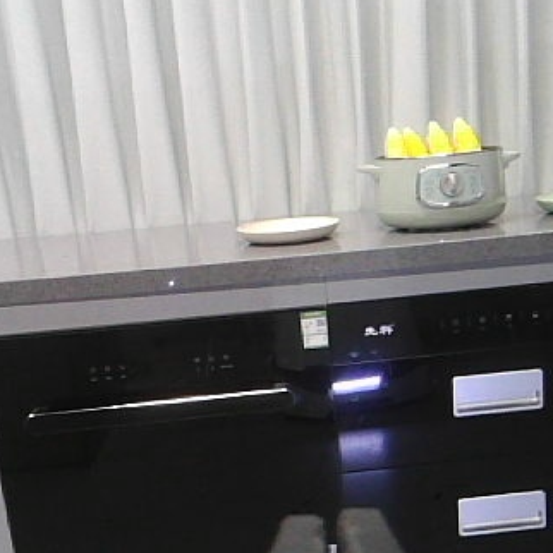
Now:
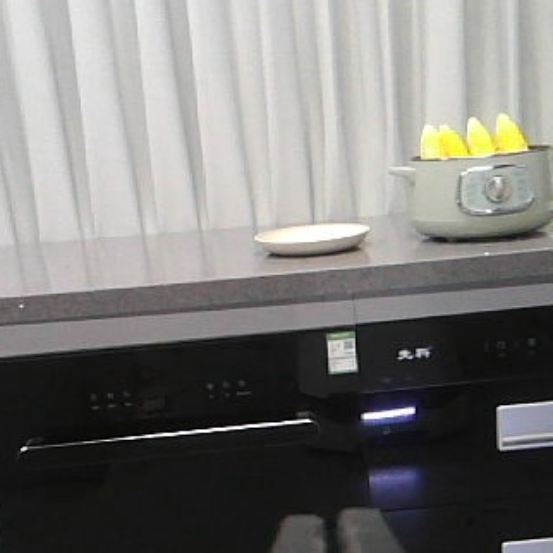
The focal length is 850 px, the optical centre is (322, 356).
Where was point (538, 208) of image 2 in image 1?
[488, 202]
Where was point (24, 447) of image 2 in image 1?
[31, 414]
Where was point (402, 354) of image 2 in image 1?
[368, 331]
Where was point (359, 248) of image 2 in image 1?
[330, 237]
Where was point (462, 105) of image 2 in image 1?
[426, 110]
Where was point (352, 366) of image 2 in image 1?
[324, 342]
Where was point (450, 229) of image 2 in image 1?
[411, 220]
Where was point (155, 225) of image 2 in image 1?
[144, 220]
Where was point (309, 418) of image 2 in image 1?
[286, 388]
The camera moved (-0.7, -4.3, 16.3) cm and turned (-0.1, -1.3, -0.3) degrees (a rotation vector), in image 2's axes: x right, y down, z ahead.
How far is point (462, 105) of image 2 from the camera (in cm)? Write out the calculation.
In image 1: (426, 110)
Lens distortion: small
Without the rotation = (426, 110) rotated by (0.1, 1.3, 0.3) degrees = (447, 108)
Disparity in x = 447 − 462 = -15 px
Pixels from centre = 447 − 322 = 125 px
Depth = (focal length × move right − pixels from centre × move ahead) ÷ disparity = (850 × (-0.7) − 125 × 16.3) ÷ (-15) = (-595 − 2037.5) ÷ (-15) = -2632.5 ÷ (-15) = 175.5 cm
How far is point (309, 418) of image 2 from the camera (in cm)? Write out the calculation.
In image 1: (286, 388)
Lens distortion: small
Without the rotation = (286, 388) rotated by (0.1, 1.3, 0.3) degrees = (305, 386)
Disparity in y = 386 − 418 = -32 px
Pixels from centre = 386 − 356 = 30 px
Depth = (focal length × move down − pixels from centre × move ahead) ÷ disparity = (850 × (-4.3) − 30 × 16.3) ÷ (-32) = (-3655 − 489) ÷ (-32) = -4144 ÷ (-32) = 129.5 cm
